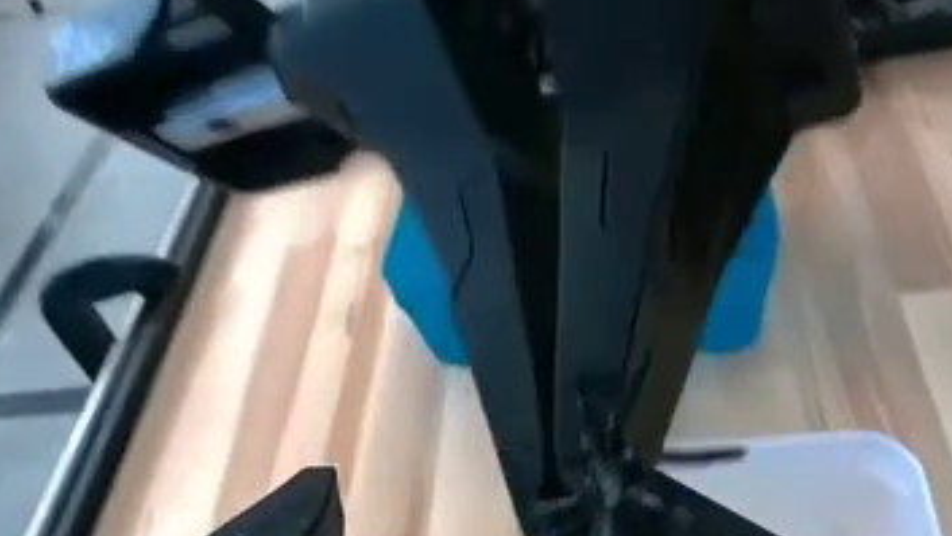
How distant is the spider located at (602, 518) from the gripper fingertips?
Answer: about 0.6 in
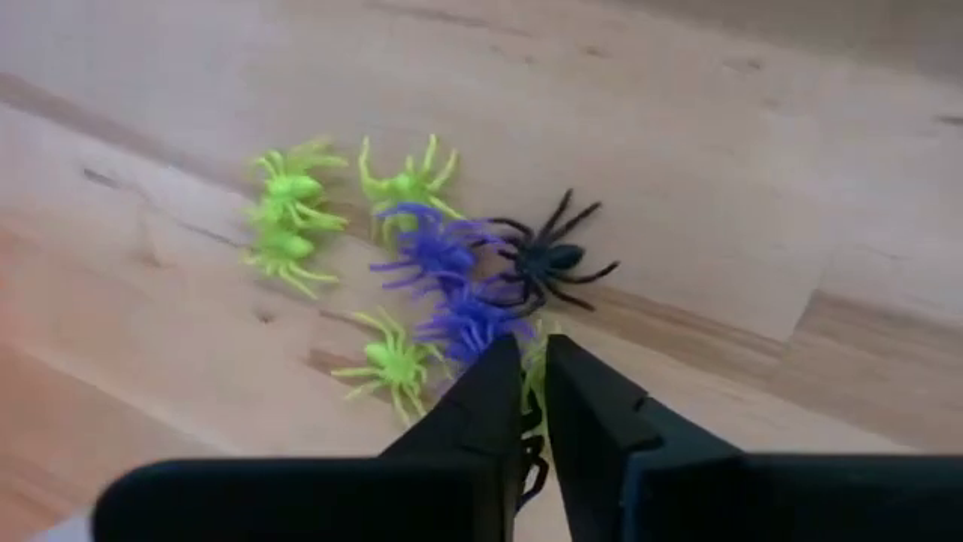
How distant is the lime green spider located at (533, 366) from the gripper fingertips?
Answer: about 0.5 in
